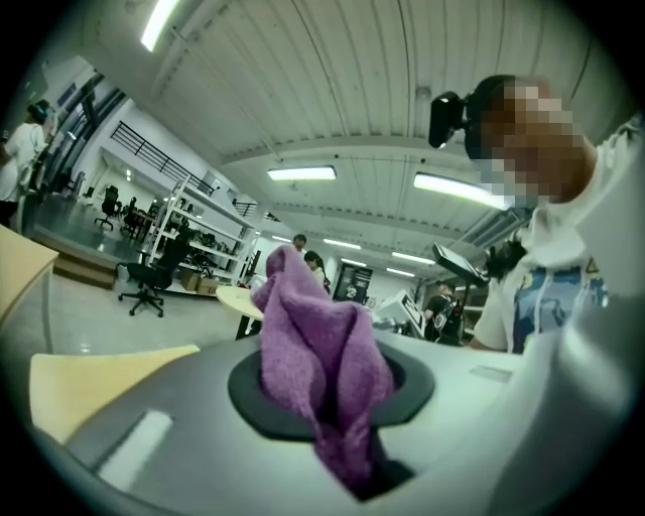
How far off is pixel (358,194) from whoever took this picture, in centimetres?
Somewhere near 240.9 cm.
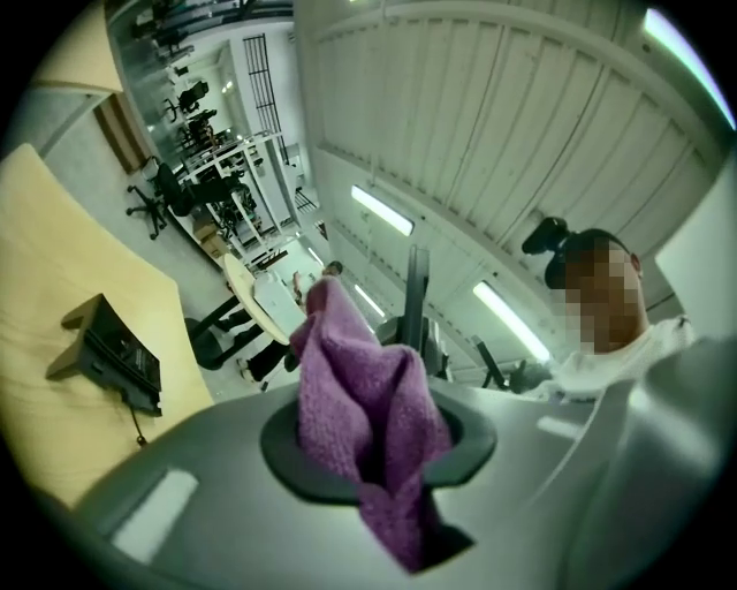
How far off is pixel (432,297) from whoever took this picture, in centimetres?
Somewhere near 281.6 cm.
